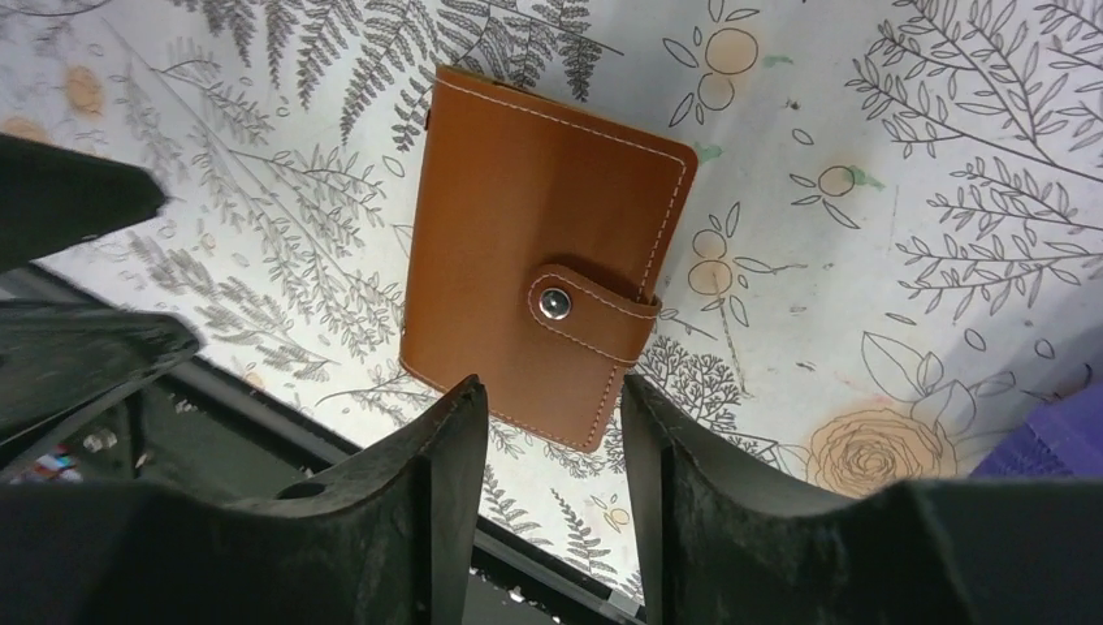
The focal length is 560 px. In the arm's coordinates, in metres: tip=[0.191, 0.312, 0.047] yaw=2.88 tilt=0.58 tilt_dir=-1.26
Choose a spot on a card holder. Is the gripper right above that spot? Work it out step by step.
Card holder: pixel (553, 192)
Where the gripper would land: (581, 350)
Offset right in the image: about -0.009 m
Offset up in the image: about 0.047 m
Image right, in the arm's axes = (cos(yaw), sin(yaw)) = (cos(2.88), sin(2.88)) = (-0.966, 0.259)
Image up, in the arm's axes = (-sin(yaw), cos(yaw)) = (-0.259, -0.966)
Move = offset right * image right + offset up * image up = -0.009 * (-0.966, 0.259) + 0.047 * (-0.259, -0.966) = (-0.003, -0.048) m
Target = tip + move = (0.191, 0.312) + (-0.003, -0.048) = (0.188, 0.264) m
Distance to move = sqrt((-0.003)^2 + (-0.048)^2) = 0.048 m
Lined up (within 0.02 m)? 0.048 >= 0.02, so no
